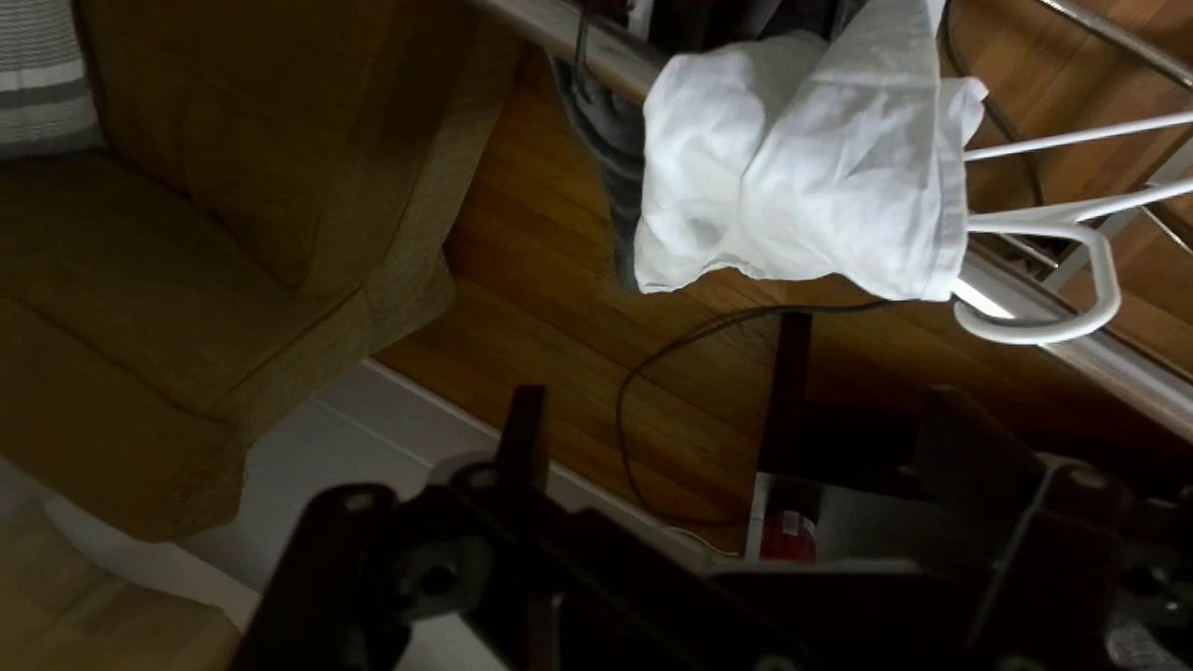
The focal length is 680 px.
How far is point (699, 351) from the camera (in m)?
1.342
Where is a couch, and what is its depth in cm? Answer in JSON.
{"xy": [221, 257], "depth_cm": 93.7}
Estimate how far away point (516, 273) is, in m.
1.394
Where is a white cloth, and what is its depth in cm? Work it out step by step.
Location: (809, 133)
Opposite edges: (646, 142), (961, 151)
Size in pixels = √((961 - 646)² + (151 - 142)²) = 315 px
Physical size ≈ 17.8 cm
Distance = focal length × physical size / size in pixels = 680 × 17.8 / 315 = 38.4 cm
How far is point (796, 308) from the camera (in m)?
1.236
